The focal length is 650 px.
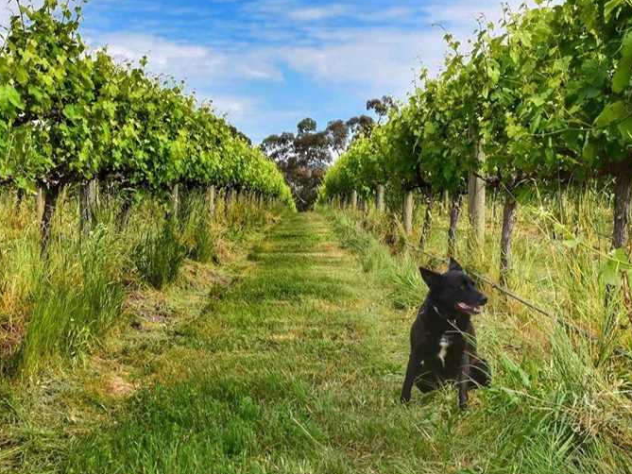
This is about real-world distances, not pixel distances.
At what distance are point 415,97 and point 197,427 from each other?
28.8ft

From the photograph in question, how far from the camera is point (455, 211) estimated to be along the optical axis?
407 inches

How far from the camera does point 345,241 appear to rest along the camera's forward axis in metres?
17.2

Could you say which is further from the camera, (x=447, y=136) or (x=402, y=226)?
(x=402, y=226)

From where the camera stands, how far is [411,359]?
171 inches

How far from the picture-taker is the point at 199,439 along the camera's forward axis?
12.8ft

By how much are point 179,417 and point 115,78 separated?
5.87 meters

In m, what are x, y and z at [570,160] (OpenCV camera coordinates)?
(1.96, -0.59, 4.98)

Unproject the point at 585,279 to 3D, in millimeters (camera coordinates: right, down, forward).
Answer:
(1830, 285, 4420)

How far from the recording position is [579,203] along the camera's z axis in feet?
18.1

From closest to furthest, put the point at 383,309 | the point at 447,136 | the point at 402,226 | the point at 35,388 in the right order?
the point at 35,388
the point at 383,309
the point at 447,136
the point at 402,226

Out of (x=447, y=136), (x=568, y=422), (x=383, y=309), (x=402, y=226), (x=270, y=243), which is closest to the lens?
(x=568, y=422)

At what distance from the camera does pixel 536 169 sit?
19.0ft

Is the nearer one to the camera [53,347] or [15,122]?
[53,347]

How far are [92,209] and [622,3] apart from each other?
6.87 m

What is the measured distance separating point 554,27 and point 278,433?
10.3 ft

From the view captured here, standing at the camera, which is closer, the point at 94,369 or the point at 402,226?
the point at 94,369

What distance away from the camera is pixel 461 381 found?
13.4 feet

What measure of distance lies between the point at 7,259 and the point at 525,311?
4497 millimetres

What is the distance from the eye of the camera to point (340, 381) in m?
5.11

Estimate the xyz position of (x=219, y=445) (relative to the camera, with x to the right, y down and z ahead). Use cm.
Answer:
(-54, 117, 371)

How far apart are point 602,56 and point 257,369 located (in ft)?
11.4

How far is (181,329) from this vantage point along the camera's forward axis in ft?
23.4
